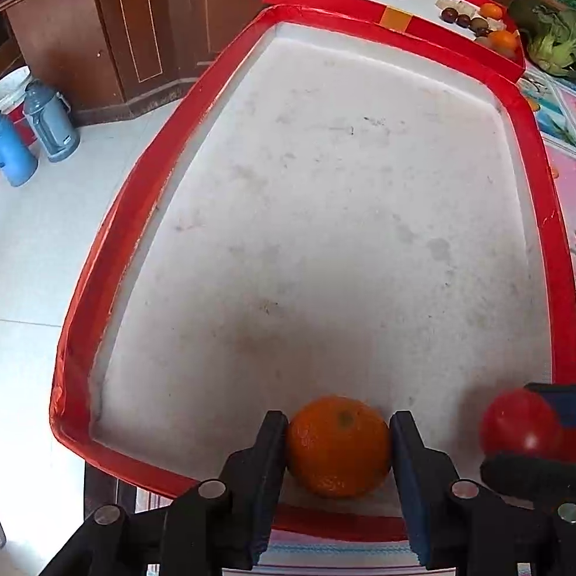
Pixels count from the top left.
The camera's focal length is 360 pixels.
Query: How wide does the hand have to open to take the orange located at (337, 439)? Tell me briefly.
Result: I'd put it at 1.3 in.
